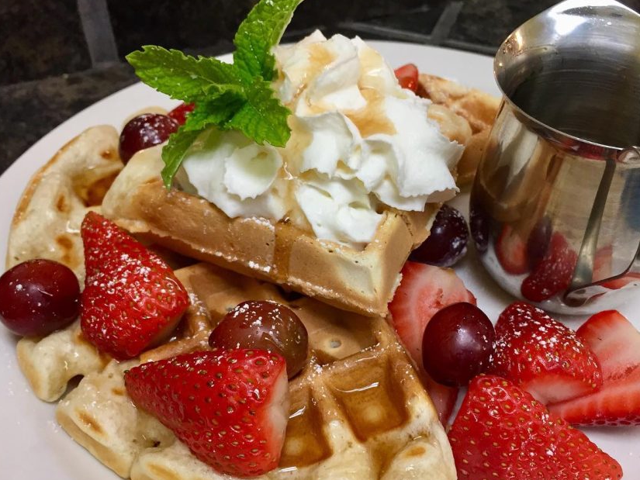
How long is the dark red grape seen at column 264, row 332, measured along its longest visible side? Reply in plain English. My estimate is 22 mm.
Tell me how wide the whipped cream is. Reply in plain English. About 68 mm.
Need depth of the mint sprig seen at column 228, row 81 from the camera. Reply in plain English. It's 286 mm away.
